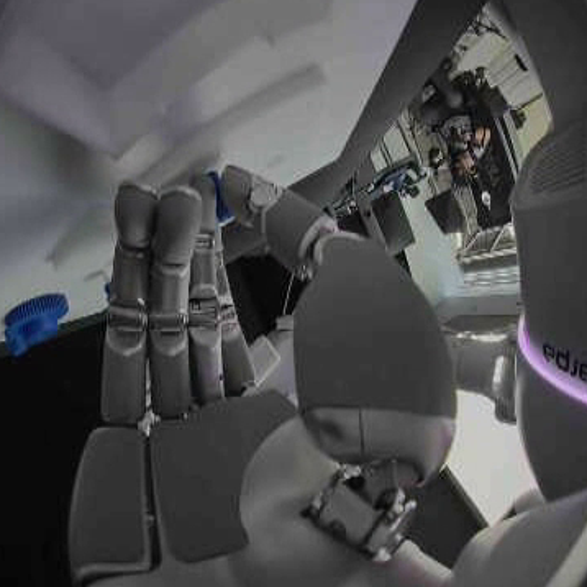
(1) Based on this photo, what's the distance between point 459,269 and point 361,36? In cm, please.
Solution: about 377.4 cm
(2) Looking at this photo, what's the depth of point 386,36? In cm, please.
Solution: about 7.6 cm
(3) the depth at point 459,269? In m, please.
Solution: about 2.877 m
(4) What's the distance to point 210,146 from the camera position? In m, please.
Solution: about 0.090 m
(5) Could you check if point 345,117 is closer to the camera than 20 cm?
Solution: yes
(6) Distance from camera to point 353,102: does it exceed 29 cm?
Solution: no
